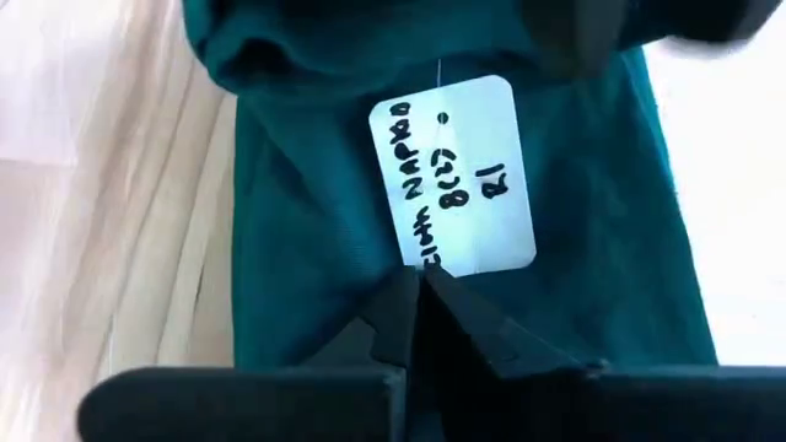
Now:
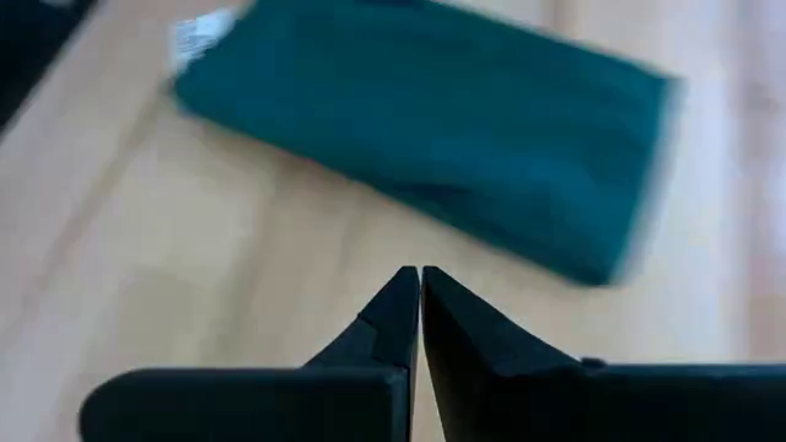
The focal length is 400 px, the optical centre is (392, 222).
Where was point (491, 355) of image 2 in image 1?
on the gripper
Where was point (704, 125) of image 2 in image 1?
out of view
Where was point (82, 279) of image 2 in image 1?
out of view
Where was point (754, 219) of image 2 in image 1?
out of view
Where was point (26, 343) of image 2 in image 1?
out of view
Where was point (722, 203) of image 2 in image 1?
out of view
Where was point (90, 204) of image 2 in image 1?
out of view
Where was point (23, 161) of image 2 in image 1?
out of view
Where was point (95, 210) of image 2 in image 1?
out of view
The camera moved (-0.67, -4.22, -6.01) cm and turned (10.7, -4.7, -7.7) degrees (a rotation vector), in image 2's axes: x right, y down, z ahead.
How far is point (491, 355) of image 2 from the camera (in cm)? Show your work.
In image 1: it moves with the camera, so can't triangulate
Estimated depth ≈ 6.1 cm
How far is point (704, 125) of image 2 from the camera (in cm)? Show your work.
In image 1: out of view, so can't triangulate
Estimated depth ≈ 22.3 cm
